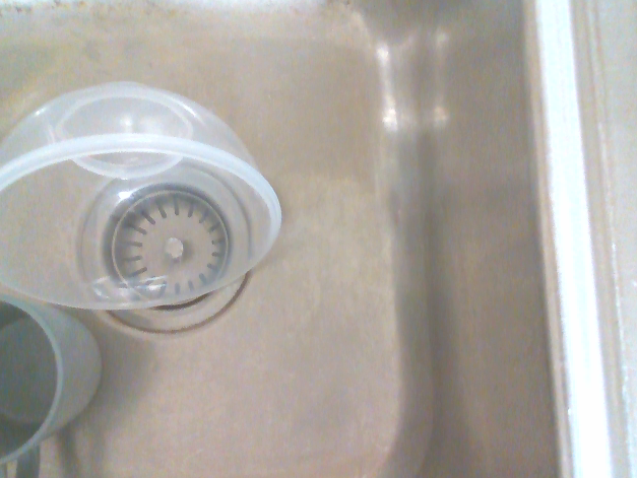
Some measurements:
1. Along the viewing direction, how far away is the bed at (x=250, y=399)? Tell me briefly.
The camera can't see the bed from here.
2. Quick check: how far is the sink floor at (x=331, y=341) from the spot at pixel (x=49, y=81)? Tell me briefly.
approx 26.1 cm
